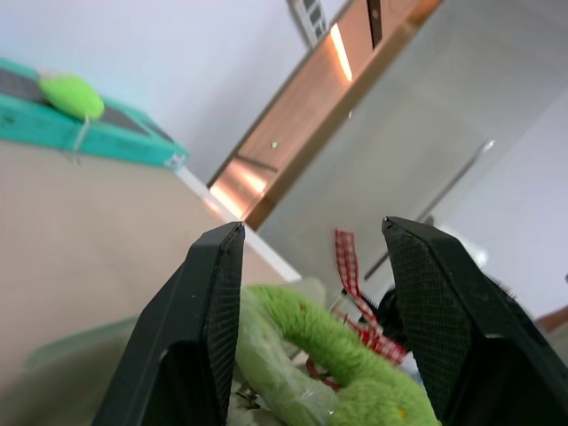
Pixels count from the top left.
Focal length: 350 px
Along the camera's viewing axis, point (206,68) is 88.6 cm out.
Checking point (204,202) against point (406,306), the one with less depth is point (406,306).
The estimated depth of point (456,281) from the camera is 6.5 cm.
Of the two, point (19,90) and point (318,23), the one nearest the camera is point (19,90).
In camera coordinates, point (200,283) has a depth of 6.7 cm.
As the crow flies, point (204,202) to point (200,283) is 72.2 cm.
